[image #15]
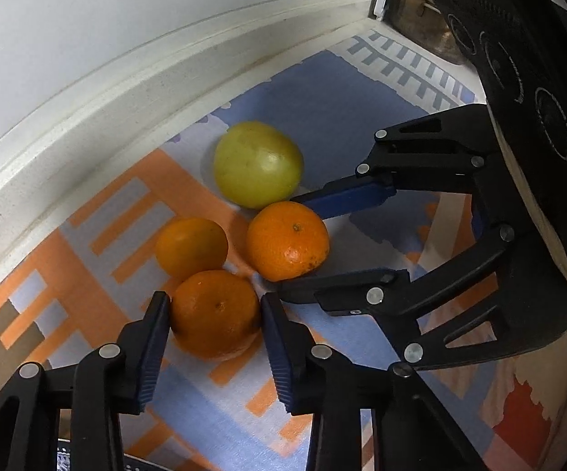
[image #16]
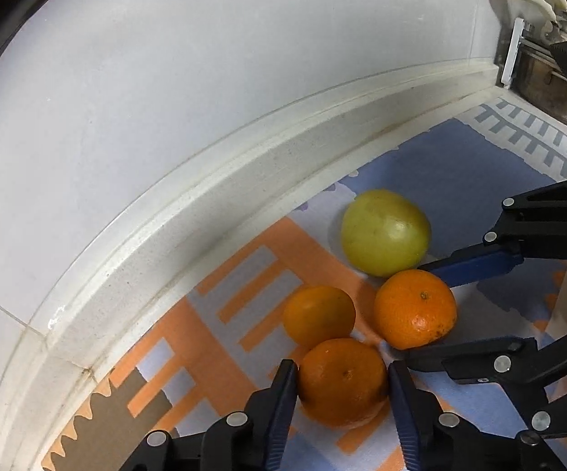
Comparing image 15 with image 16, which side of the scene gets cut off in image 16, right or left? Right.
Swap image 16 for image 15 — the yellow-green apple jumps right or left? Left.
